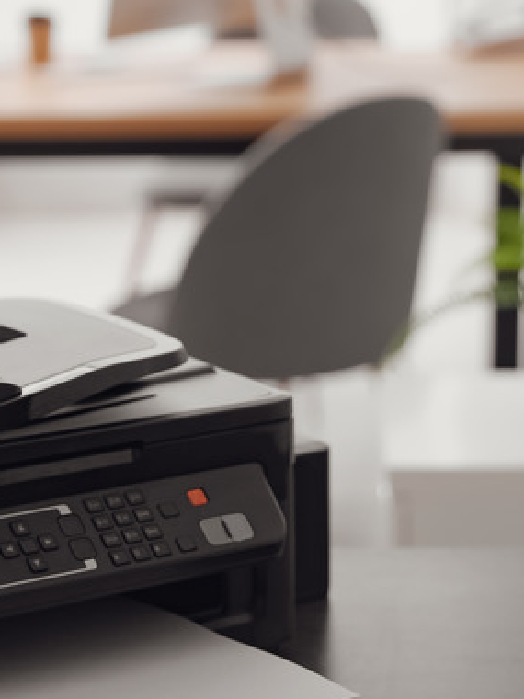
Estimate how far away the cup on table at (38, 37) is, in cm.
375.6
